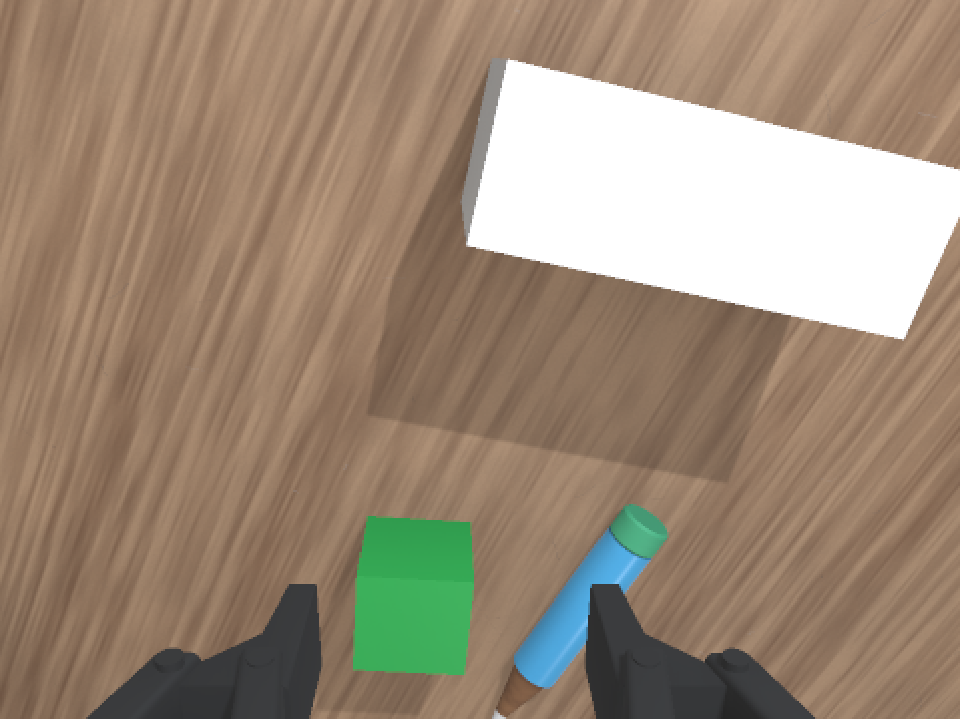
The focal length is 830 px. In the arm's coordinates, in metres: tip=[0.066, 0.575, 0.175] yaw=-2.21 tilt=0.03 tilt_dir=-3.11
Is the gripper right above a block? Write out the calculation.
Block: pixel (705, 201)
Where the gripper would land: (449, 406)
Gap right in the picture ≈ 0.056 m
Gap up in the picture ≈ 0.075 m
Picture right, in the arm's axes = (cos(yaw), sin(yaw)) = (cos(-2.21), sin(-2.21)) = (-0.597, -0.803)
Picture up, in the arm's axes = (-sin(yaw), cos(yaw)) = (0.803, -0.597)
Move = gap right · picture right + gap up · picture up = 0.056 · (-0.597, -0.803) + 0.075 · (0.803, -0.597) = (0.027, -0.090) m
Target = tip + move = (0.066, 0.575) + (0.027, -0.090) = (0.093, 0.485) m
Distance to move = √(0.027² + (-0.090)²) = 0.094 m
Lined up (within 0.02 m)? 0.094 ≥ 0.02, so no
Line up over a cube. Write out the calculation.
Cube: pixel (414, 597)
Where the gripper would land: (449, 406)
Gap right in the picture ≈ -0.011 m
Gap up in the picture ≈ -0.049 m
Picture right, in the arm's axes = (cos(yaw), sin(yaw)) = (cos(-2.21), sin(-2.21)) = (-0.597, -0.803)
Picture up, in the arm's axes = (-sin(yaw), cos(yaw)) = (0.803, -0.597)
Move = gap right · picture right + gap up · picture up = -0.011 · (-0.597, -0.803) + (-0.049) · (0.803, -0.597) = (-0.033, 0.038) m
Target = tip + move = (0.066, 0.575) + (-0.033, 0.038) = (0.033, 0.613) m
Distance to move = √((-0.033)² + 0.038²) = 0.050 m
Lined up to begin with (within 0.02 m)? 0.050 ≥ 0.02, so no
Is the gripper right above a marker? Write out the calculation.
Marker: pixel (573, 603)
Where the gripper would land: (449, 406)
Gap right in the picture ≈ 0.043 m
Gap up in the picture ≈ -0.068 m
Picture right, in the arm's axes = (cos(yaw), sin(yaw)) = (cos(-2.21), sin(-2.21)) = (-0.597, -0.803)
Picture up, in the arm's axes = (-sin(yaw), cos(yaw)) = (0.803, -0.597)
Move = gap right · picture right + gap up · picture up = 0.043 · (-0.597, -0.803) + (-0.068) · (0.803, -0.597) = (-0.080, 0.006) m
Target = tip + move = (0.066, 0.575) + (-0.080, 0.006) = (-0.014, 0.581) m
Distance to move = √((-0.080)² + 0.006²) = 0.080 m
Lined up (within 0.02 m)? 0.080 ≥ 0.02, so no
